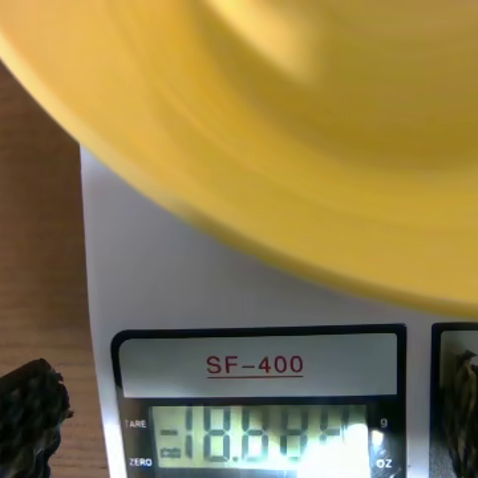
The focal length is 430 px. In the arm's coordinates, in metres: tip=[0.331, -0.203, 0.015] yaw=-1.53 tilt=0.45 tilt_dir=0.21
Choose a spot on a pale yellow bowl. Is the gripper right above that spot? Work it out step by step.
Pale yellow bowl: pixel (363, 133)
Going straight down, the gripper lands at: (256, 385)
Offset right in the picture ≈ 0.021 m
Offset up in the picture ≈ 0.053 m
Picture right, in the arm's axes = (cos(yaw), sin(yaw)) = (cos(-1.53), sin(-1.53)) = (0.041, -0.999)
Picture up, in the arm's axes = (-sin(yaw), cos(yaw)) = (0.999, 0.041)
Move = offset right × picture right + offset up × picture up = 0.021 × (0.041, -0.999) + 0.053 × (0.999, 0.041) = (0.054, -0.019) m
New position = tip + move = (0.331, -0.203) + (0.054, -0.019) = (0.385, -0.222) m
Length of the move = √(0.054² + (-0.019)²) = 0.057 m
Lined up (within 0.02 m)? 0.057 ≥ 0.02, so no
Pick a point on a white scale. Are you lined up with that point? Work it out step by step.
White scale: pixel (227, 287)
Going straight down, the gripper lands at: (256, 385)
Offset right in the picture ≈ -0.006 m
Offset up in the picture ≈ 0.023 m
Picture right, in the arm's axes = (cos(yaw), sin(yaw)) = (cos(-1.53), sin(-1.53)) = (0.041, -0.999)
Picture up, in the arm's axes = (-sin(yaw), cos(yaw)) = (0.999, 0.041)
Move = offset right × picture right + offset up × picture up = -0.006 × (0.041, -0.999) + 0.023 × (0.999, 0.041) = (0.023, 0.007) m
New position = tip + move = (0.331, -0.203) + (0.023, 0.007) = (0.354, -0.196) m
Length of the move = √(0.023² + 0.007²) = 0.024 m
Lined up (within 0.02 m)? 0.024 ≥ 0.02, so no
